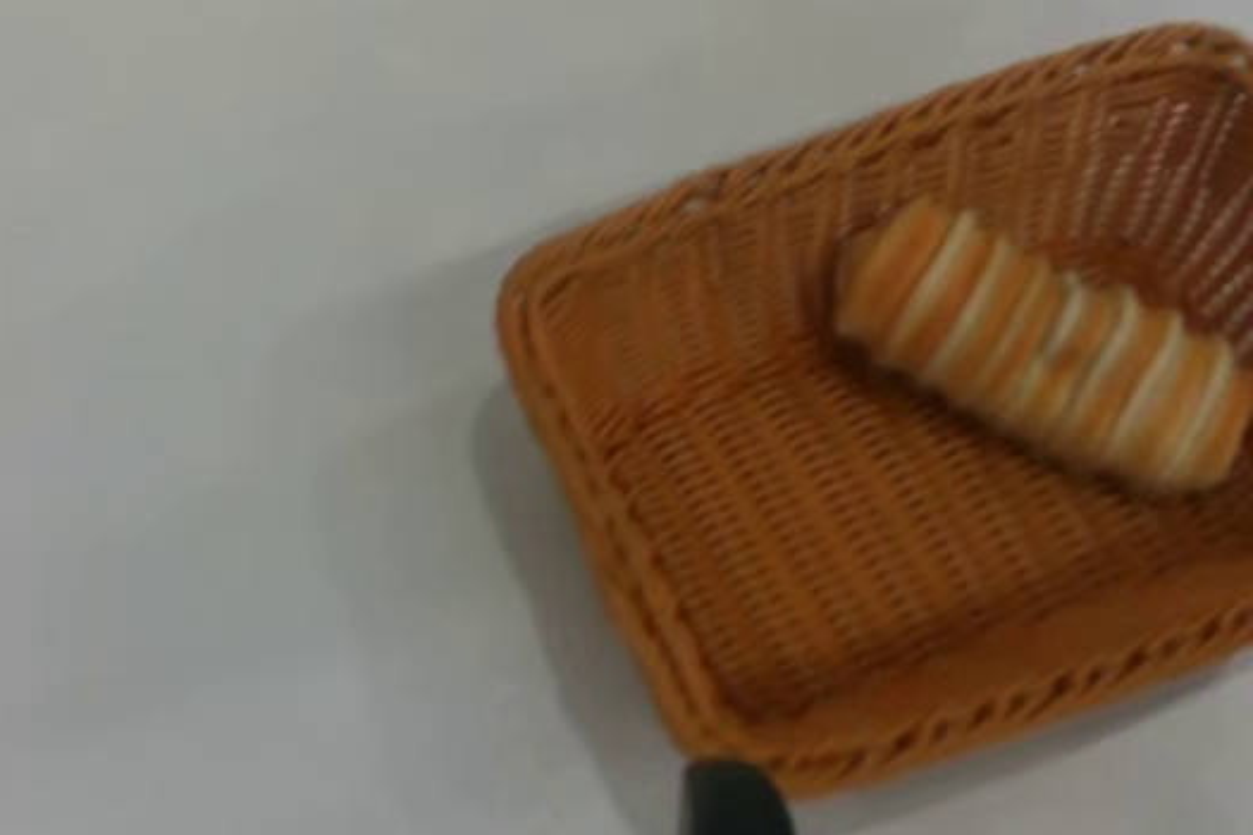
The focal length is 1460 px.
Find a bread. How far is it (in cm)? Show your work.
Location: (1096, 375)
Edges: (1002, 428), (1078, 277)
Apparent span = sqrt((1078 - 1002)^2 + (428 - 277)^2) = 169 px
Actual span ≈ 5.6 cm
Distance from the camera = focal length * actual span / apparent span = 1460 * 5.6 / 169 = 48.4 cm
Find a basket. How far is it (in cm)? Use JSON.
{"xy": [858, 590], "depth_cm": 50.7}
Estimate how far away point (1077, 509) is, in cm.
52.1
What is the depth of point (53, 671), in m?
0.503
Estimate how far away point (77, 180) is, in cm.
58.7
